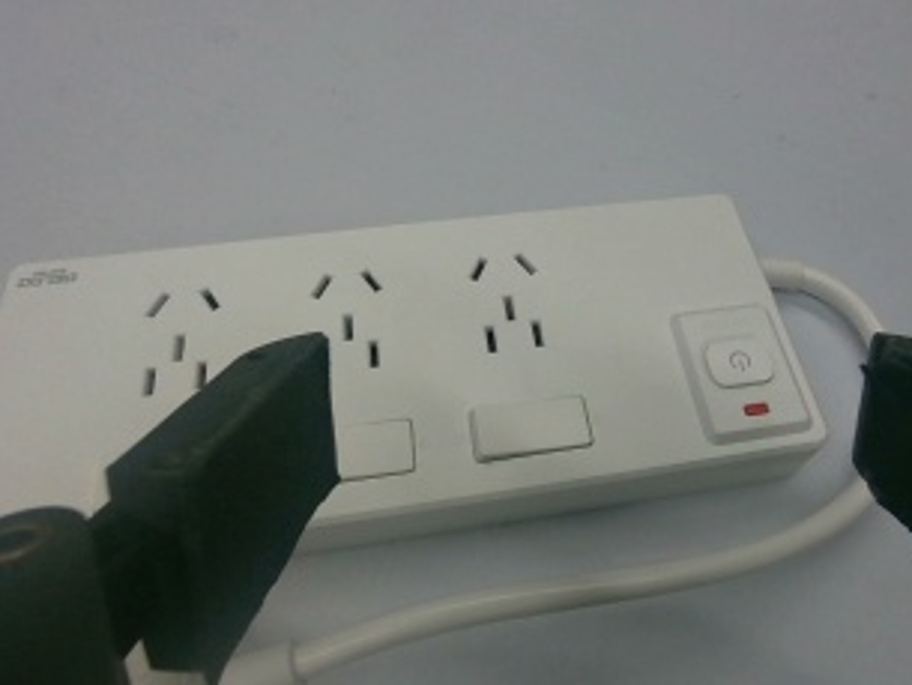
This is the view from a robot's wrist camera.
Input: Judging by the image, how wide do you think the switch near (533, 426) is, in centimetres?
Output: ~1.3 centimetres
Input: Measure longest side of the switch near (533, 426). Give it in centimetres.
Output: ~2.9 centimetres
Input: Could you estimate how far the power strip is from the camera, in centimetres?
Output: ~17.2 centimetres
Input: Estimate depth: the switch near (533, 426). Give it in centimetres.
Output: ~16.4 centimetres
